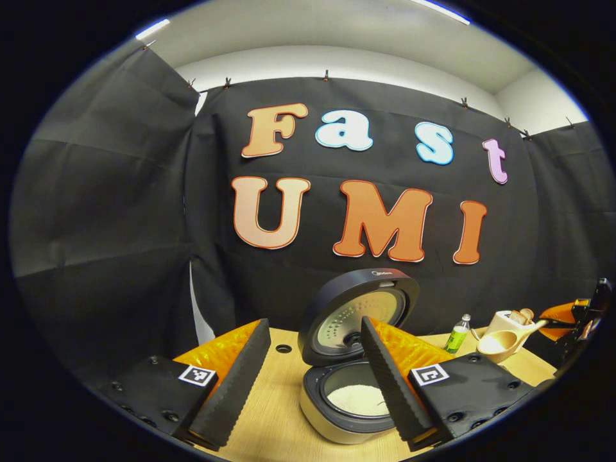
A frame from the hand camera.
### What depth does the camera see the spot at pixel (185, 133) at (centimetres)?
approximately 77.2 cm

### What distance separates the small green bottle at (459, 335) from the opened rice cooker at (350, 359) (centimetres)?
approximately 47.0 cm

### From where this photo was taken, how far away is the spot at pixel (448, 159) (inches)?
approximately 24.9 in

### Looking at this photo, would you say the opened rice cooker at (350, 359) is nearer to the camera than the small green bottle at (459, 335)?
yes

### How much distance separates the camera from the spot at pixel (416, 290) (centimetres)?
approximately 31.2 cm

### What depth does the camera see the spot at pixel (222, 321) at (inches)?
approximately 36.6 in

